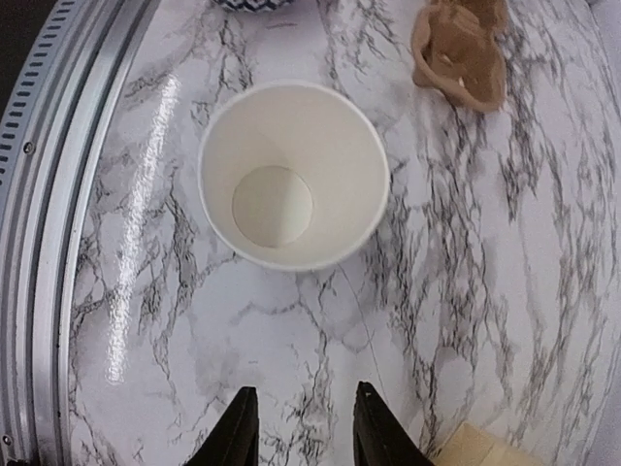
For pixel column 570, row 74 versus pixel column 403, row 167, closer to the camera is pixel column 403, row 167.
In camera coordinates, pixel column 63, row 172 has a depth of 22.4 centimetres.
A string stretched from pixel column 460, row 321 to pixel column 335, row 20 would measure 30.7 centimetres.
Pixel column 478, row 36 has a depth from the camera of 26.5 centimetres.
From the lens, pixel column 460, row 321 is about 27.7 centimetres away.
